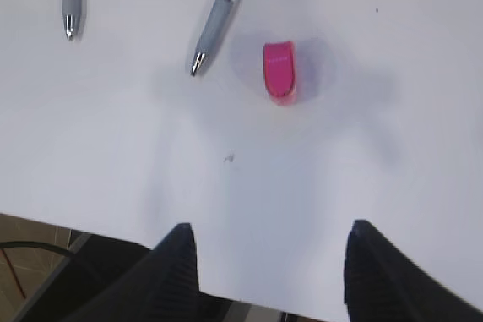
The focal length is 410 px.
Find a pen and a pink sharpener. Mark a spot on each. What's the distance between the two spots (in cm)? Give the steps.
Pen: at (224, 3), depth: about 27.9 cm
Pink sharpener: at (279, 56), depth: about 25.5 cm
Gap in the image plane: about 5.4 cm
Depth gap = 27.9 - 25.5 = 2.4 cm
Total distance = sqrt(gap in the image plane^2 + depth gap^2) = sqrt(5.4^2 + 2.4^2) = 5.9 cm
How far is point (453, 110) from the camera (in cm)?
27.3
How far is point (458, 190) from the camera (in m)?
0.28
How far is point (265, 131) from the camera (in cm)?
28.9
